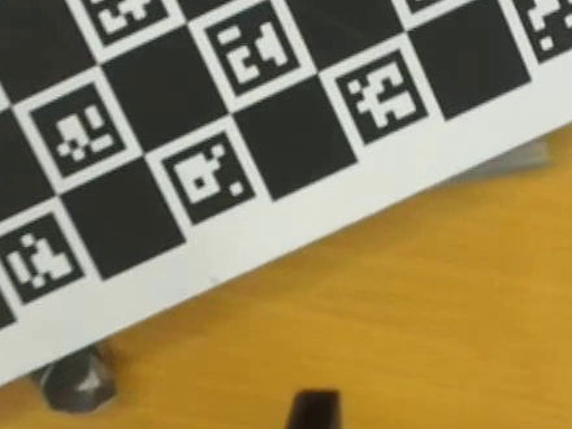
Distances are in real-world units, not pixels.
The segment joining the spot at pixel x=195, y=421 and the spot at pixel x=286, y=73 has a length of 9cm.
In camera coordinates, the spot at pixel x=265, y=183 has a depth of 20cm.
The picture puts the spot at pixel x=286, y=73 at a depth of 20cm.
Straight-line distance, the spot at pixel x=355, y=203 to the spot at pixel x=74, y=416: 9cm.
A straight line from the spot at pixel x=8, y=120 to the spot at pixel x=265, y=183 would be 5cm long.
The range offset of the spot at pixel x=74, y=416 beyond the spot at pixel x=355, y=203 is 3cm.
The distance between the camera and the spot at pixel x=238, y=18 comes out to 20cm.
